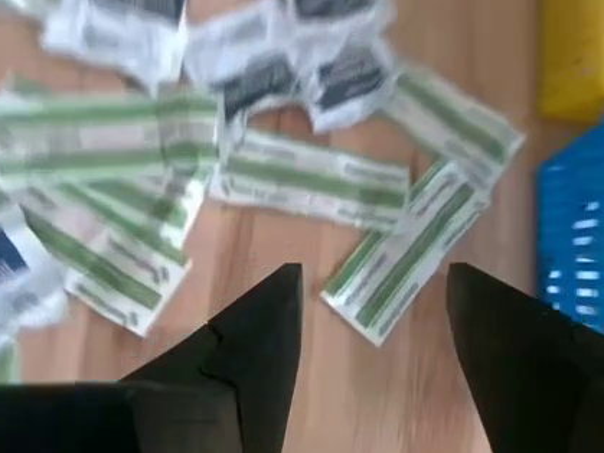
Which of the two gets the larger horizontal pixel coordinate, the green-and-white strip packet at x=391, y=266 or the green-striped bandage packet at x=281, y=173? -> The green-and-white strip packet
Turn the photo upside down with a half-turn. Is the green-striped bandage packet at x=281, y=173 then to the left or right of the green-and-white strip packet at x=391, y=266? -> Right
